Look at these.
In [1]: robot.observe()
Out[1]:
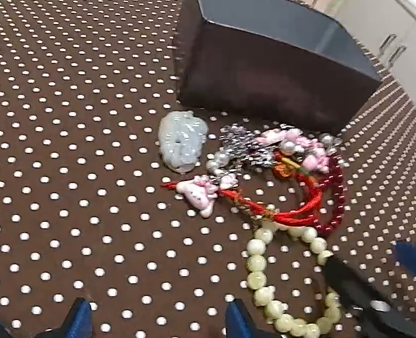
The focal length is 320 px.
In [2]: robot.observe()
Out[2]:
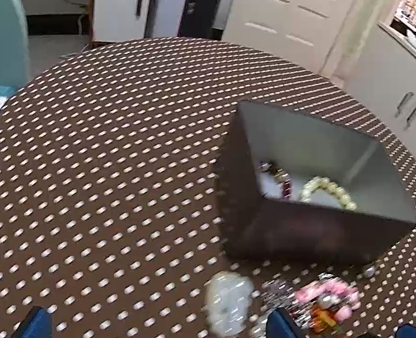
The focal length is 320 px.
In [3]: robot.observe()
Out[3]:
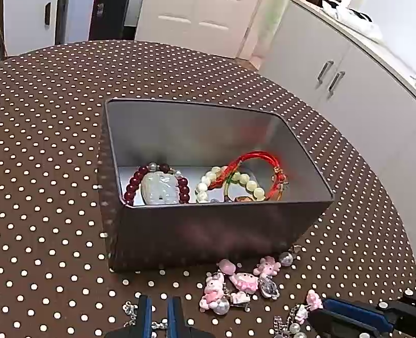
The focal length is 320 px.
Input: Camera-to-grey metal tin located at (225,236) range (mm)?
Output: 187
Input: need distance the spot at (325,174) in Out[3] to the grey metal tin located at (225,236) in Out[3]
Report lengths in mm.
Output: 208
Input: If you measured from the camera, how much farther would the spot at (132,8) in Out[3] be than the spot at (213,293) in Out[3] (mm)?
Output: 1761
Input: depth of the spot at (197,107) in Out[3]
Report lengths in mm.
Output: 228
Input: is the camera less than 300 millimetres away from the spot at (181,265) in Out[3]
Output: Yes.
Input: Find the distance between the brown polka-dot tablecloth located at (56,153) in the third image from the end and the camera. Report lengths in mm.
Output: 170
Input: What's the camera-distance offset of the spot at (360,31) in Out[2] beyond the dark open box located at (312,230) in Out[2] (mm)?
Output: 1903
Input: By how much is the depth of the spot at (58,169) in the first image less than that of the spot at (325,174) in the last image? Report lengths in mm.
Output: 185
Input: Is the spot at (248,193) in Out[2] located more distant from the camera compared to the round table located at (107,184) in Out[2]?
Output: No.
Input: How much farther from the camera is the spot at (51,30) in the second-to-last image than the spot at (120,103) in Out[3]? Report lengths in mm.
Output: 1666
